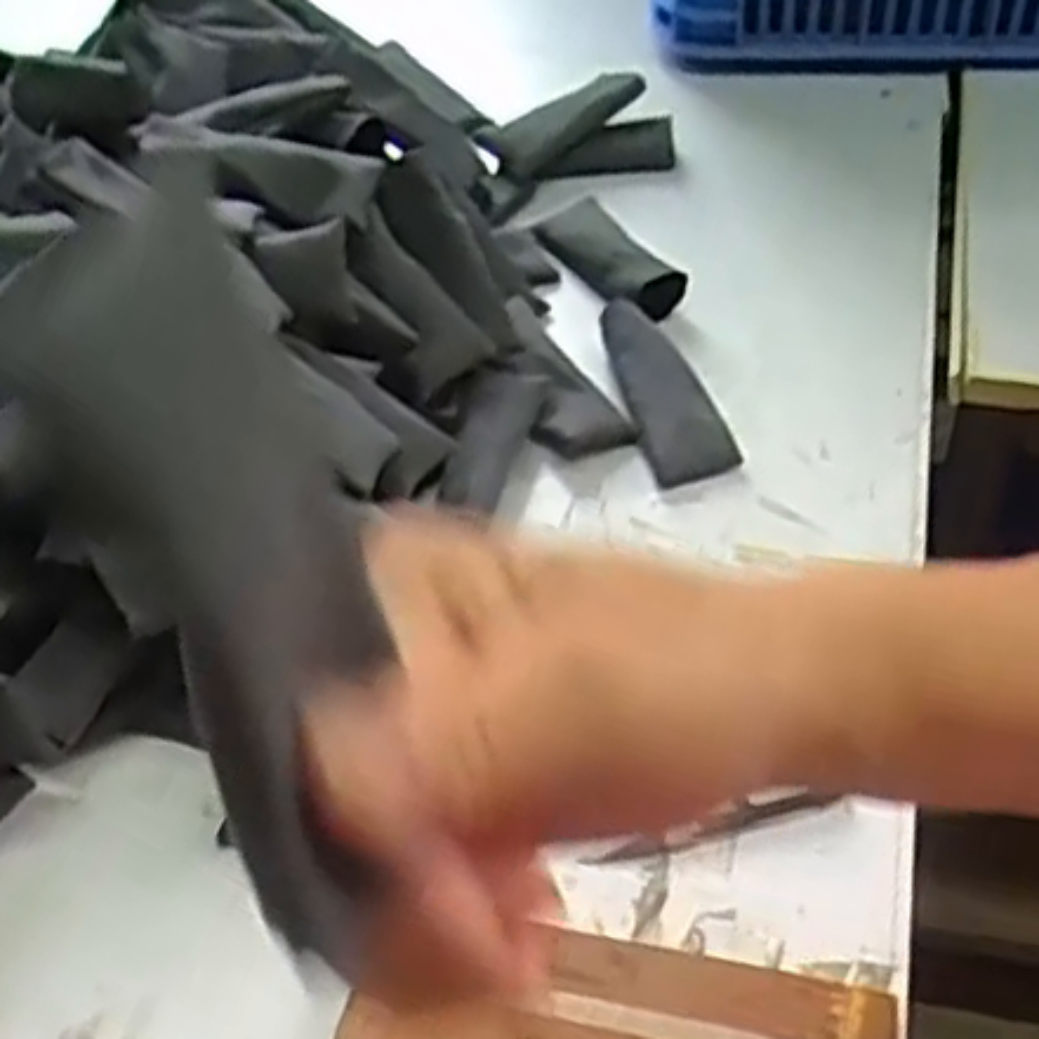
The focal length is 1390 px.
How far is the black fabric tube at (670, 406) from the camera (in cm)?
65.6
